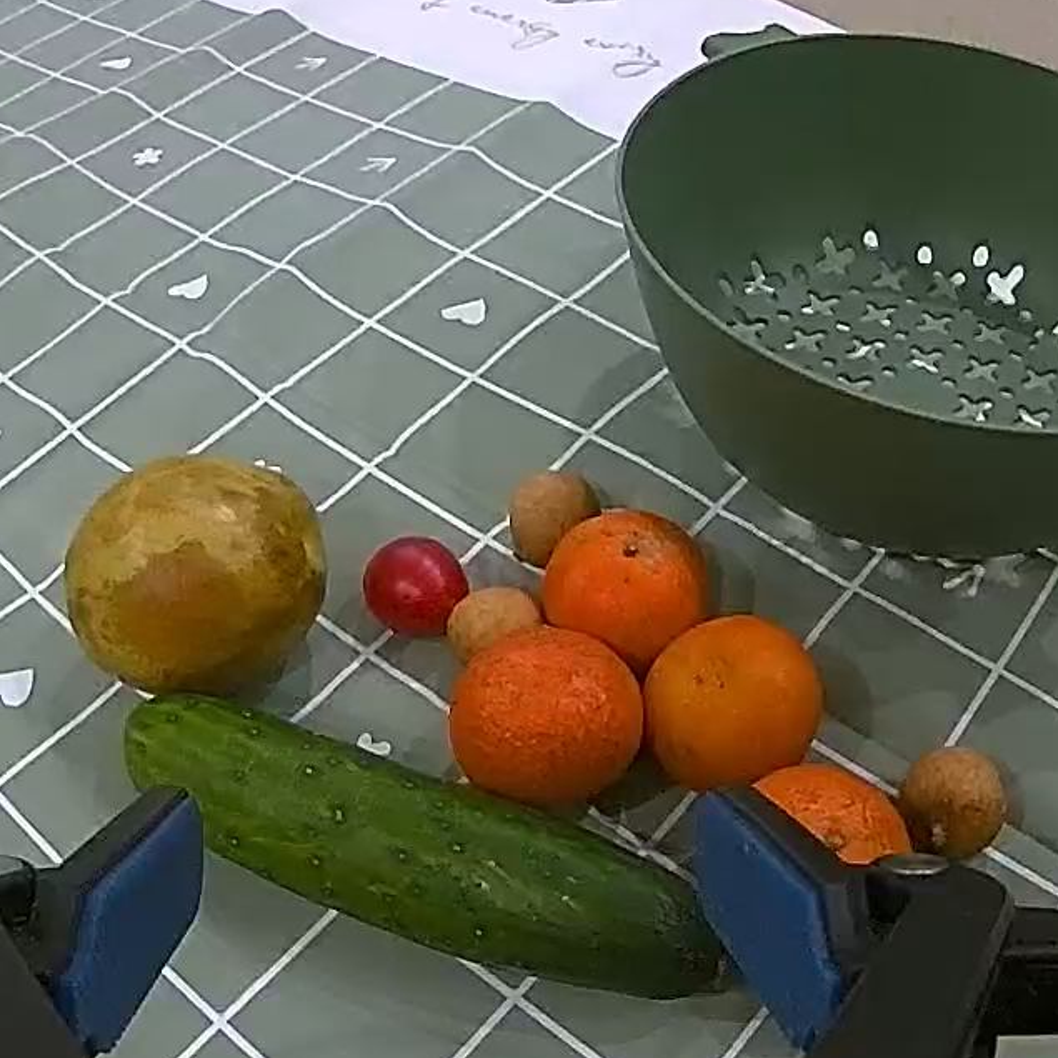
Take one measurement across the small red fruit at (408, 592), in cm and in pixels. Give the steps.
True span: about 2.6 cm
Edges: (386, 627), (440, 543)
Span in the image = sqrt((440 - 386)^2 + (627 - 543)^2) = 100 px
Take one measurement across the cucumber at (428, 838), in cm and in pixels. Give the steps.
True span: about 3.5 cm
Edges: (395, 934), (448, 785)
Span in the image = sqrt((448 - 395)^2 + (934 - 785)^2) = 158 px
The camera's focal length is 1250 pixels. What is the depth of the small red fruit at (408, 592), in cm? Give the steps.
Distance = focal length * true span / span in the image = 1250 * 2.6 / 100 = 32.5 cm
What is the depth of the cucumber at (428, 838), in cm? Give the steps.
Distance = focal length * true span / span in the image = 1250 * 3.5 / 158 = 27.7 cm
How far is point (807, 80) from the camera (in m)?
0.39
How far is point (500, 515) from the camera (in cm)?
36.2
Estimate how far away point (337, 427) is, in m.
0.39
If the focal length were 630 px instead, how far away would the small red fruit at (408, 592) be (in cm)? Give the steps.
Distance = focal length * true span / span in the image = 630 * 2.6 / 100 = 16.4 cm
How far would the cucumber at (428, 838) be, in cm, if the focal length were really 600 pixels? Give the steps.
Distance = focal length * true span / span in the image = 600 * 3.5 / 158 = 13.3 cm
